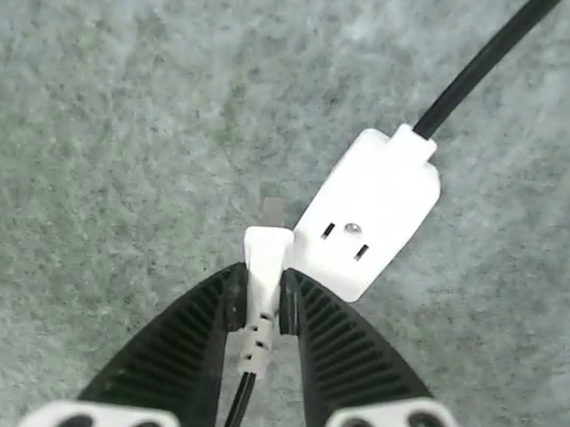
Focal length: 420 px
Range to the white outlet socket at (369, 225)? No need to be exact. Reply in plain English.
The camera depth at the white outlet socket at (369, 225) is 5 inches.

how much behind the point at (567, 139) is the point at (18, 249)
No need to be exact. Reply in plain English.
The additional distance from the camera to the point at (18, 249), beyond the point at (567, 139), is 2 inches.

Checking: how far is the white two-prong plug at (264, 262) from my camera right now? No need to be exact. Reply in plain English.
Relative to the camera, the white two-prong plug at (264, 262) sits at a depth of 5 inches.

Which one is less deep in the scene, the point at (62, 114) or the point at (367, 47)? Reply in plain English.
Measured from the camera, the closer of the point at (62, 114) and the point at (367, 47) is the point at (367, 47).

